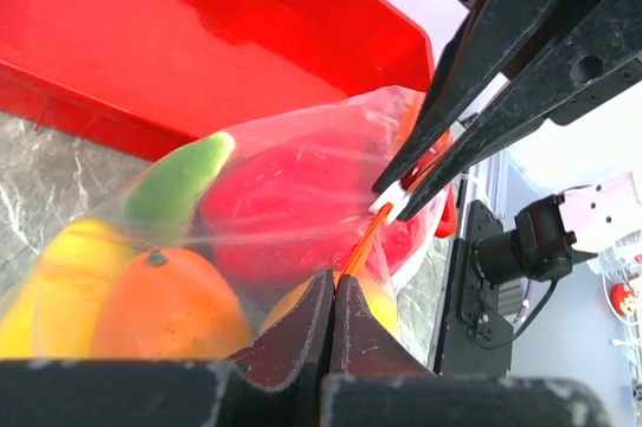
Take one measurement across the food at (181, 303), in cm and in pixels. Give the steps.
Actual size ~ 4.7 cm
Edge pixels: (106, 302), (240, 304)
Size in the image = sqrt((240 - 106)**2 + (304 - 302)**2) = 134 px
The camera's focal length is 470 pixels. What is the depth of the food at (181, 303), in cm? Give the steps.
Depth = focal length * actual size / size in the image = 470 * 4.7 / 134 = 16.5 cm
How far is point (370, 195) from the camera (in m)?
0.179
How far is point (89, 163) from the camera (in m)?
0.332
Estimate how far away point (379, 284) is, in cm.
16.9
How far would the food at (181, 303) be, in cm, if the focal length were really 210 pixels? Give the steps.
Depth = focal length * actual size / size in the image = 210 * 4.7 / 134 = 7.4 cm
